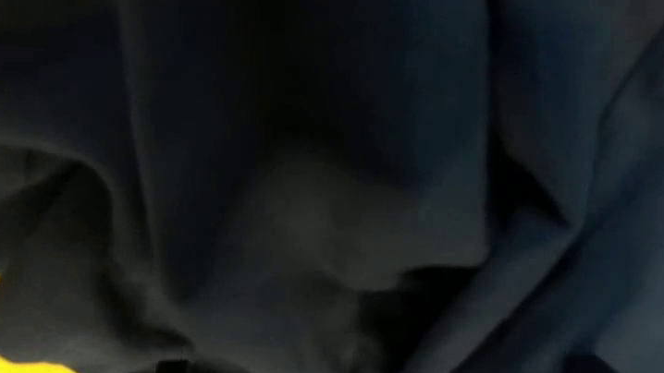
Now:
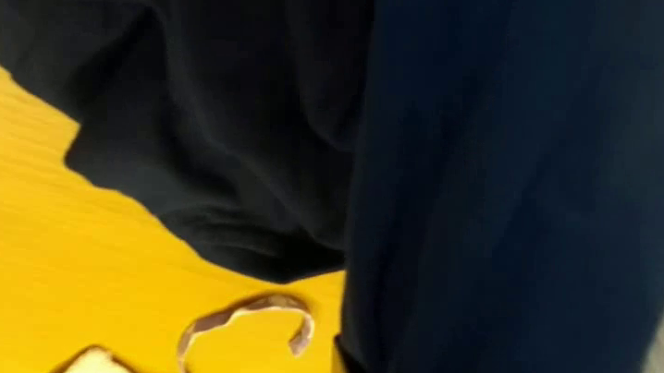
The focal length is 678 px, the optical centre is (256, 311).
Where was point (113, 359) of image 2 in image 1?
out of view
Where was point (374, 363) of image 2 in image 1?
on the gripper
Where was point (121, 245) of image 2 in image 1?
out of view
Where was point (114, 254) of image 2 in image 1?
out of view
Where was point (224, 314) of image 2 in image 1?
out of view
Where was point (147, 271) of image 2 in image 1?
out of view
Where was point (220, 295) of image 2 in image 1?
out of view
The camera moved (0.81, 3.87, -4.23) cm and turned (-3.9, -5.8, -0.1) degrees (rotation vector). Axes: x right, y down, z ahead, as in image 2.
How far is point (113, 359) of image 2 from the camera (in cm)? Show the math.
In image 1: out of view, so can't triangulate
Depth ≈ 32.9 cm
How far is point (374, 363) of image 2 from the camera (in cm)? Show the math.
In image 1: it moves with the camera, so can't triangulate
Depth ≈ 13.7 cm
